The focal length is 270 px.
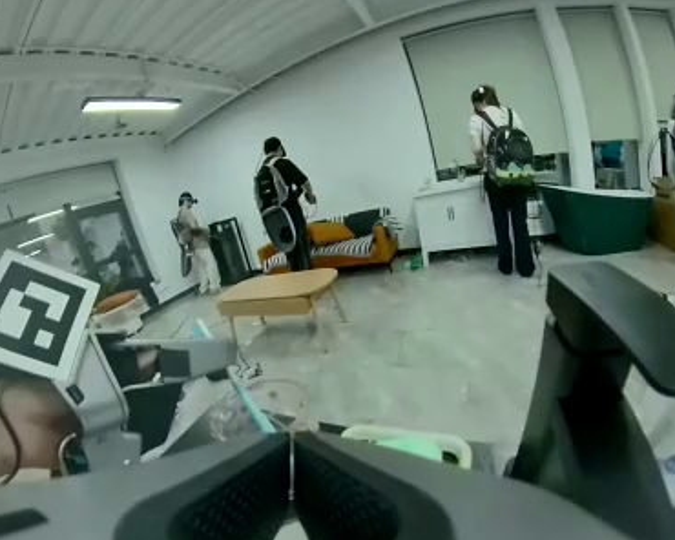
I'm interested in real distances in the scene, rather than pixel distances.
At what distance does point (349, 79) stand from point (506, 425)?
3.73 meters

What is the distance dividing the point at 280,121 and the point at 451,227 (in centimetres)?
262.1

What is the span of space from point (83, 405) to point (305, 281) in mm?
1818

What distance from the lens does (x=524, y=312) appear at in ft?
5.86

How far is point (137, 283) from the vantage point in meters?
3.81

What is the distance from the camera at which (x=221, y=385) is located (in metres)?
1.67

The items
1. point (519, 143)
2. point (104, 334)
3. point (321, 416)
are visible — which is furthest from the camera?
point (519, 143)

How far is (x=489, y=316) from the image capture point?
6.062ft

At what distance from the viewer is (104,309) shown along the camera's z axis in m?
2.96

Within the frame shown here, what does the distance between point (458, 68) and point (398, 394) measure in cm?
345.4

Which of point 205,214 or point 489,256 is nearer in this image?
point 489,256

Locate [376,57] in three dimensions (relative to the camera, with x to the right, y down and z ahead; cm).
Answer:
(54.8, -255.8, 297.2)

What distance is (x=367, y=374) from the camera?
1.52 meters

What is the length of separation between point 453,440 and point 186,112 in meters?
5.06

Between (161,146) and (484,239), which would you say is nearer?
(484,239)

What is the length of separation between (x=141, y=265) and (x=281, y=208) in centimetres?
308.5

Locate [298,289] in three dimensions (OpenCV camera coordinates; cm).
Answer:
(-25.7, 12.6, 180.6)

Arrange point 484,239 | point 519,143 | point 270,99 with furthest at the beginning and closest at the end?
point 270,99, point 484,239, point 519,143

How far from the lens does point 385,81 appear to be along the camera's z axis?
3054mm

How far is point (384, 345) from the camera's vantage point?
1778 mm

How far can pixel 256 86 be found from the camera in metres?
3.46

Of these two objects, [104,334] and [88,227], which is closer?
[104,334]

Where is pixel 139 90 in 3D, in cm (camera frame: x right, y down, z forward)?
(-227.5, -227.1, 253.1)
